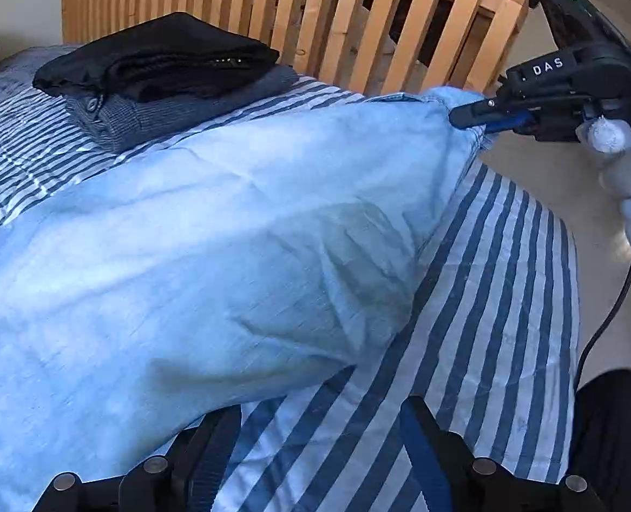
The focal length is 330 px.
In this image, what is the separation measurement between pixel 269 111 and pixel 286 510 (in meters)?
0.376

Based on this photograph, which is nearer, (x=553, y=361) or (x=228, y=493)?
(x=228, y=493)

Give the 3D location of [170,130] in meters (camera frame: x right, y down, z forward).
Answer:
(-0.146, -0.134, 0.303)

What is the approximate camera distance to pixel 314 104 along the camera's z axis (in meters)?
0.392

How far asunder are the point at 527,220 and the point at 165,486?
392 mm

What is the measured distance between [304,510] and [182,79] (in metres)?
0.378

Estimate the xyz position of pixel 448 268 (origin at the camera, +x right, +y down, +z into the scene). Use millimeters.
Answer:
(101, 8, 238)

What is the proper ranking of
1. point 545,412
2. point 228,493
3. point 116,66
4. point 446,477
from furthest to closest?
point 116,66 > point 545,412 > point 228,493 > point 446,477

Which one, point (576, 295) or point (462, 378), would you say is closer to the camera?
point (462, 378)

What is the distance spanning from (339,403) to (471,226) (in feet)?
0.687

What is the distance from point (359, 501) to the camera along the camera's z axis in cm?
12.4

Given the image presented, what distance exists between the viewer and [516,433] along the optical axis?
0.157m

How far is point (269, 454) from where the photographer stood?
133mm

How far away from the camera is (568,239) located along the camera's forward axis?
1.064 feet

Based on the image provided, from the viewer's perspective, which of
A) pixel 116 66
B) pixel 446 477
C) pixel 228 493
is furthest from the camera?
pixel 116 66

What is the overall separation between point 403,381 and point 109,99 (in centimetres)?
36.6

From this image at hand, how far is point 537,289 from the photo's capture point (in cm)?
24.8

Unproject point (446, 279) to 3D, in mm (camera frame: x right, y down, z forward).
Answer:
(96, 15, 230)

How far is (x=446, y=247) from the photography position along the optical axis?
25.3 centimetres

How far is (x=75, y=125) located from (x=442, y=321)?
17.25 inches

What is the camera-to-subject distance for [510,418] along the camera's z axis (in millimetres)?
164

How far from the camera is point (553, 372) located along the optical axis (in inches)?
7.58
